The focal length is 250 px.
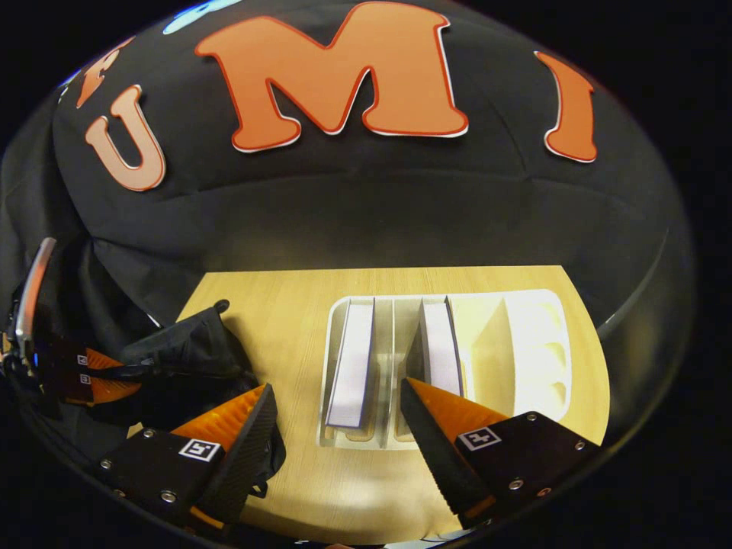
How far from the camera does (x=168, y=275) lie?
66.8 centimetres

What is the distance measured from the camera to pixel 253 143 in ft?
1.04

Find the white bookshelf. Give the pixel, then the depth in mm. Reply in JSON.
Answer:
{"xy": [522, 359], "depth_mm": 272}

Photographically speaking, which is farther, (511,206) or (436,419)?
(511,206)

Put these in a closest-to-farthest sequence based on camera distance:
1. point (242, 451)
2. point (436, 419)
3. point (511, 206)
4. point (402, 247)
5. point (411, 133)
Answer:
point (242, 451)
point (436, 419)
point (411, 133)
point (511, 206)
point (402, 247)

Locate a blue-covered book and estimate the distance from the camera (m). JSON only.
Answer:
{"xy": [351, 362], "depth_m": 0.218}

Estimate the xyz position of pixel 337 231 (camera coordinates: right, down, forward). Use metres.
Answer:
(-0.059, -0.104, 0.511)

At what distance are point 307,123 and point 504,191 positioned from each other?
0.37 metres

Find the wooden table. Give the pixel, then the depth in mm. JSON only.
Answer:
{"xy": [294, 321], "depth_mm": 527}

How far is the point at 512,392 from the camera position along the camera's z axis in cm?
24.7

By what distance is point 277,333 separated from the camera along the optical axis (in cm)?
50.4

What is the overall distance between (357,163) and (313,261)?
32.6 centimetres

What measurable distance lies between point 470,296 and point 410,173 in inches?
9.57

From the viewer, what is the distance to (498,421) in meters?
0.09

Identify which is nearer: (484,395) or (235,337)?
(484,395)

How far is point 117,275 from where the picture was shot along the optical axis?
588 millimetres

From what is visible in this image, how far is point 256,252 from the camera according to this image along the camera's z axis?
58.1 cm

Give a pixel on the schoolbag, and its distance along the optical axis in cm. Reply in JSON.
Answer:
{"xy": [184, 365], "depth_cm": 33.6}

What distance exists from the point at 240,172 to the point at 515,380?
0.58 meters

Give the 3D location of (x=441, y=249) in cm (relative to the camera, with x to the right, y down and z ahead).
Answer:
(17.6, -6.5, 55.0)

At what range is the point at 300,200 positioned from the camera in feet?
1.43
